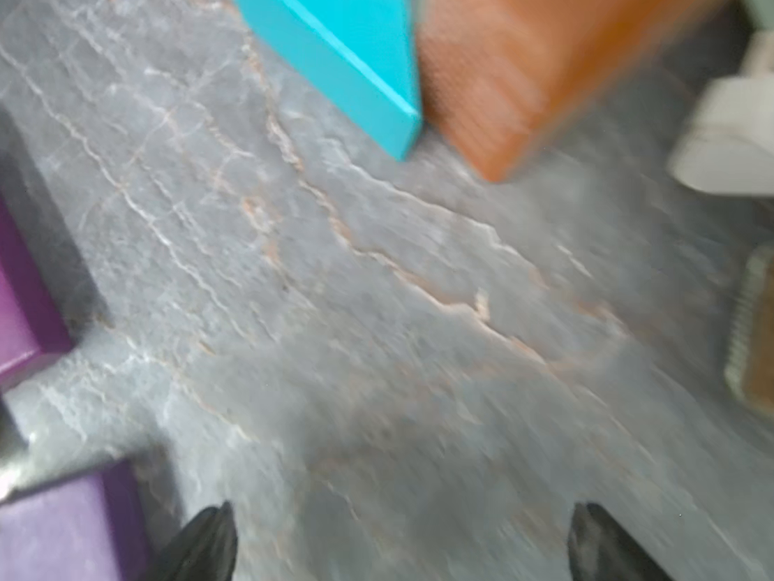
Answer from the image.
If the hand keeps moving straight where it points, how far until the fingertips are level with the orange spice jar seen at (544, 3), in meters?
0.017 m
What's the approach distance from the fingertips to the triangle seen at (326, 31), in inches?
2.0 in
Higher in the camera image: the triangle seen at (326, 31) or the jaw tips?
the triangle seen at (326, 31)
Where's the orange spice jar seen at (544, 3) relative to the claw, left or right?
right
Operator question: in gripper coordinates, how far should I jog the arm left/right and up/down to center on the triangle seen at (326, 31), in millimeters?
left 18 mm, up 84 mm
